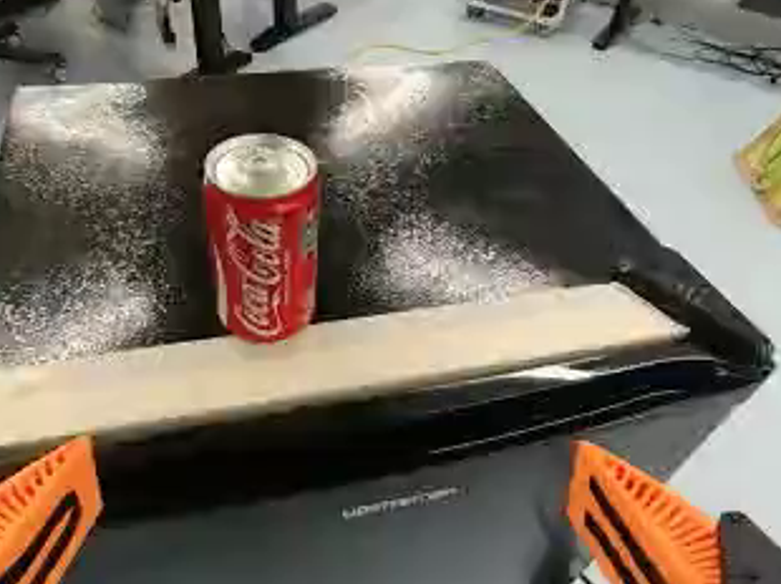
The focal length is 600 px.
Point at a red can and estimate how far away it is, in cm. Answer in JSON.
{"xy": [265, 260], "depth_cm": 30.2}
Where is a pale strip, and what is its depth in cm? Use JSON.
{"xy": [333, 361], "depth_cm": 34.3}
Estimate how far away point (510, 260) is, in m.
0.419
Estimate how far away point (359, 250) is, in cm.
42.2
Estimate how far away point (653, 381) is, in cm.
36.3
